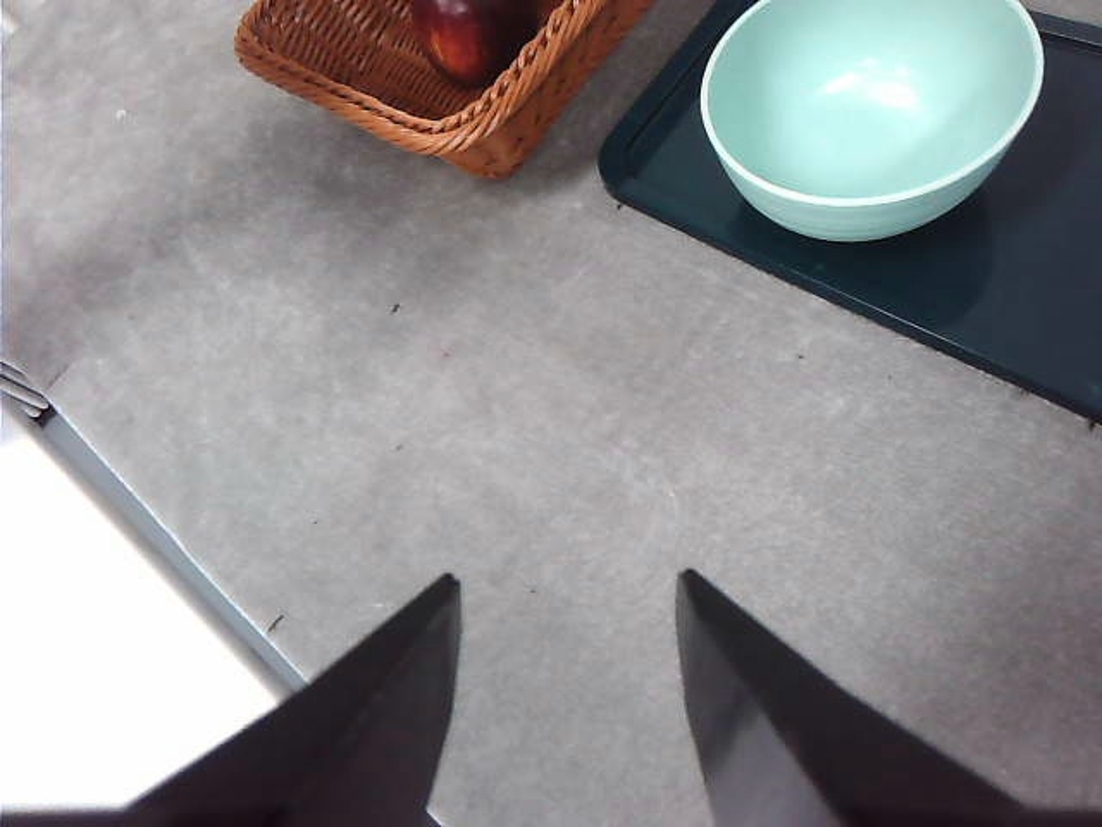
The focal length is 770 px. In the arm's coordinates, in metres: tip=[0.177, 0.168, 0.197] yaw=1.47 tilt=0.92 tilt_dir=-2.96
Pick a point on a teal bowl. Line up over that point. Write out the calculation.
Teal bowl: pixel (858, 116)
Going straight down, the gripper lands at: (734, 727)
Gap right in the image ≈ 0.081 m
Gap up in the image ≈ 0.252 m
Image right, in the arm's axes = (cos(yaw), sin(yaw)) = (cos(1.47), sin(1.47)) = (0.101, 0.995)
Image up, in the arm's axes = (-sin(yaw), cos(yaw)) = (-0.995, 0.101)
Move = gap right × image right + gap up × image up = 0.081 × (0.101, 0.995) + 0.252 × (-0.995, 0.101) = (-0.243, 0.106) m
New position = tip + move = (0.177, 0.168) + (-0.243, 0.106) = (-0.066, 0.274) m
Distance to move = √((-0.243)² + 0.106²) = 0.265 m
Lined up already (within 0.02 m)? 0.265 ≥ 0.02, so no
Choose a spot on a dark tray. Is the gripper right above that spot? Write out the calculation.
Dark tray: pixel (996, 283)
Going straight down, the gripper lands at: (734, 727)
Gap right in the image ≈ 0.117 m
Gap up in the image ≈ 0.158 m
Image right, in the arm's axes = (cos(yaw), sin(yaw)) = (cos(1.47), sin(1.47)) = (0.101, 0.995)
Image up, in the arm's axes = (-sin(yaw), cos(yaw)) = (-0.995, 0.101)
Move = gap right × image right + gap up × image up = 0.117 × (0.101, 0.995) + 0.158 × (-0.995, 0.101) = (-0.145, 0.132) m
New position = tip + move = (0.177, 0.168) + (-0.145, 0.132) = (0.032, 0.300) m
Distance to move = √((-0.145)² + 0.132²) = 0.196 m
Lined up (within 0.02 m)? 0.196 ≥ 0.02, so no
